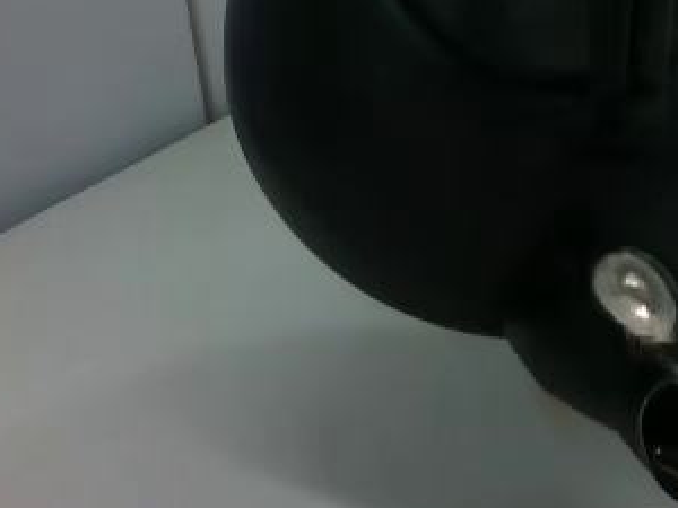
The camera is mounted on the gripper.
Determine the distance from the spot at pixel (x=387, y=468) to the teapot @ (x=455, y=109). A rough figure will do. I'd say 13 cm.
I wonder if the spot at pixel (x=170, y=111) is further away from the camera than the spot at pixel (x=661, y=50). yep
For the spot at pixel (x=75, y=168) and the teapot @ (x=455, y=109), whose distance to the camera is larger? Farther: the spot at pixel (x=75, y=168)
